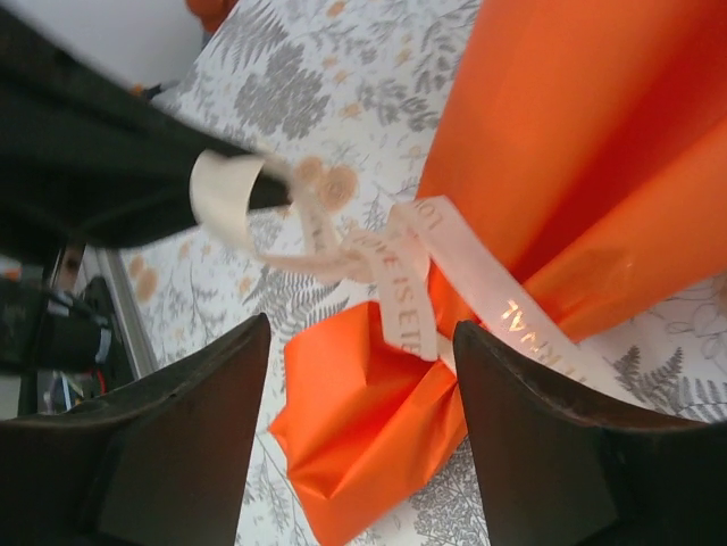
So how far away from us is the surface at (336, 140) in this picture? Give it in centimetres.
The surface at (336, 140) sits about 40.2 cm away.
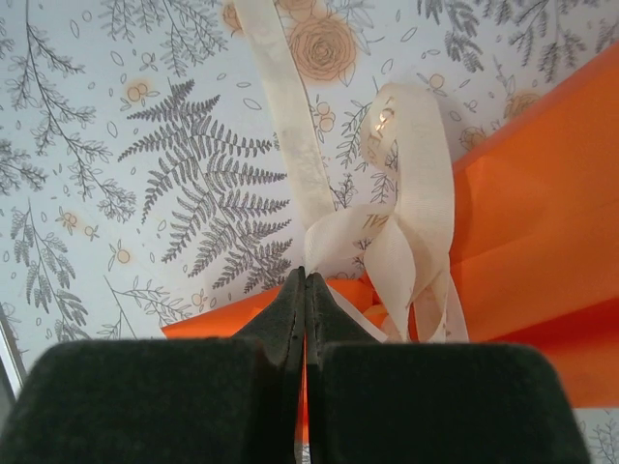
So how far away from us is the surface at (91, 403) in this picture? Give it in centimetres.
The surface at (91, 403) sits about 3.1 cm away.
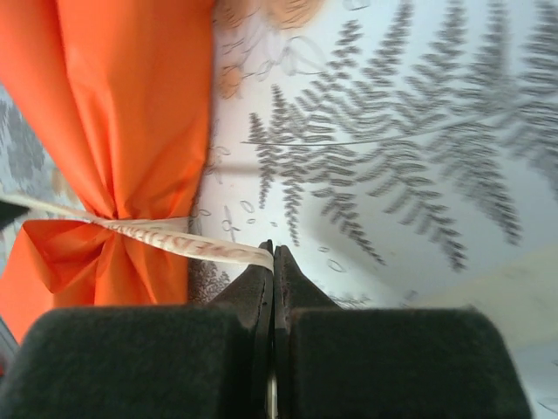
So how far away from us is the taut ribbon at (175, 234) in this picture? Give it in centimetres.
The taut ribbon at (175, 234) sits about 16.6 cm away.
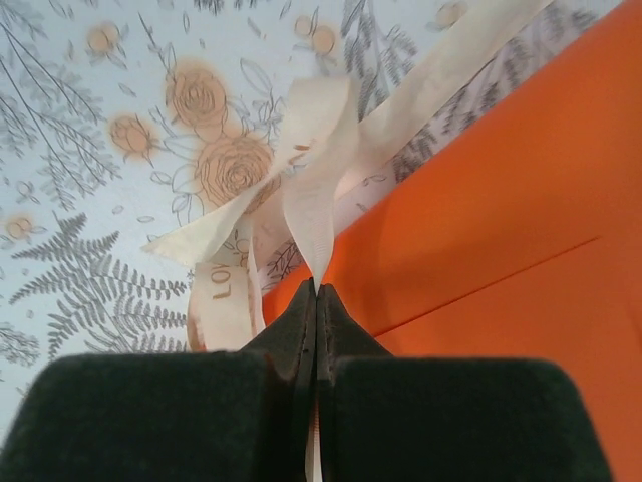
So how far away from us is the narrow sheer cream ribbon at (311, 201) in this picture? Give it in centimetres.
The narrow sheer cream ribbon at (311, 201) sits about 16.0 cm away.
